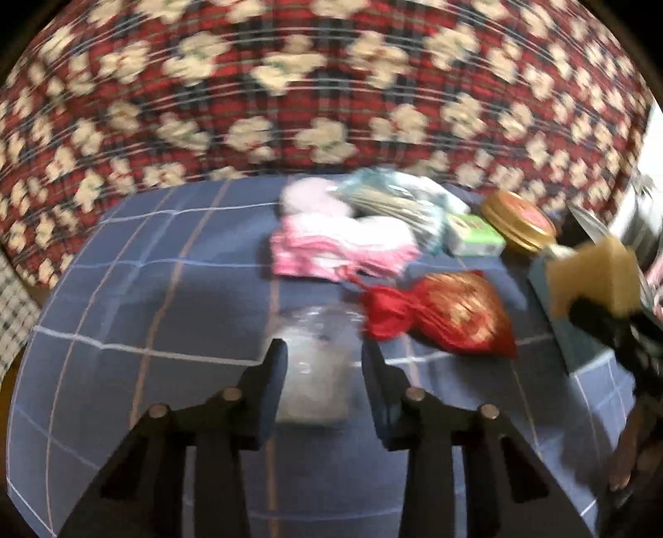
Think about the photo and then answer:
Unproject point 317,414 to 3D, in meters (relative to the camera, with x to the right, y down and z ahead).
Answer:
(-0.004, 0.072, 0.126)

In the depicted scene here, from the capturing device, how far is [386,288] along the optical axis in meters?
0.155

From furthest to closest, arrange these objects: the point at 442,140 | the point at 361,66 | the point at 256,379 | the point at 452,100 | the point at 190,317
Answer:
the point at 442,140 → the point at 452,100 → the point at 361,66 → the point at 190,317 → the point at 256,379

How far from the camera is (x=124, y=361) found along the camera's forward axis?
0.437 ft

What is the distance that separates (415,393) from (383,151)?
32.3 cm

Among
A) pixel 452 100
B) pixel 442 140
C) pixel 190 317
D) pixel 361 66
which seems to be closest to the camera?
pixel 190 317

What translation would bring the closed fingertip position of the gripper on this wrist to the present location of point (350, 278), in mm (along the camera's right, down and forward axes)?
(19, -38, 53)

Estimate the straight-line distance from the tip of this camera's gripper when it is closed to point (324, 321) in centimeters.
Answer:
2.7

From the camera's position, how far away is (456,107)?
0.249 metres

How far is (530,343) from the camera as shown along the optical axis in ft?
0.538

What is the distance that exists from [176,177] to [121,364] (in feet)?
0.988

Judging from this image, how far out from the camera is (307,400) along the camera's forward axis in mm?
130

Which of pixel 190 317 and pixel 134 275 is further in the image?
pixel 134 275

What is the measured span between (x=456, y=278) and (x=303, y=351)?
119 millimetres

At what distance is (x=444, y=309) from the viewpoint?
0.149 meters

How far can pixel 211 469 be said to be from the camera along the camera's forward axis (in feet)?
0.149

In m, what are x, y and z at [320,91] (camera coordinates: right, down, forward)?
(-0.004, -0.224, 0.234)

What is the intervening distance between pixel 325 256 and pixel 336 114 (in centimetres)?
20.9

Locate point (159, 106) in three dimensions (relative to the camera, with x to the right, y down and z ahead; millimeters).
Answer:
(-208, -224, 210)

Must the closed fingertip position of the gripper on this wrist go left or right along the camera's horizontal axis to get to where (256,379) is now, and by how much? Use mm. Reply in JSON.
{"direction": "left", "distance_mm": 25}

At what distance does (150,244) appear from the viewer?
22.1 centimetres

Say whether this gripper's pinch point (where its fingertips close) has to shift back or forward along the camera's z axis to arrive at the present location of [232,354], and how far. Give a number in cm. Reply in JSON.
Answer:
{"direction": "forward", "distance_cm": 2.0}

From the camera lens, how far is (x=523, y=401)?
0.130 m

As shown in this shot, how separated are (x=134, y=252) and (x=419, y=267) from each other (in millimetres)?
286

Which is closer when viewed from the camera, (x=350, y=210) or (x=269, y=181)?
(x=350, y=210)

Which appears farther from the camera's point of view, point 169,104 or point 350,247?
point 169,104

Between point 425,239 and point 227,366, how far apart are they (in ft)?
0.666
